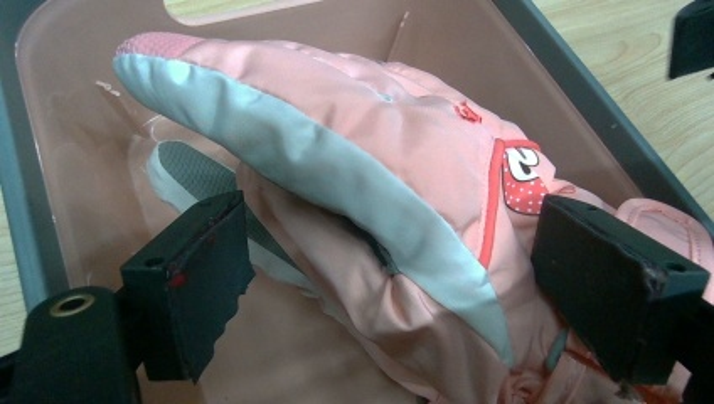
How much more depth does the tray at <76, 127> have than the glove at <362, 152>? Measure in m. 0.065 m.
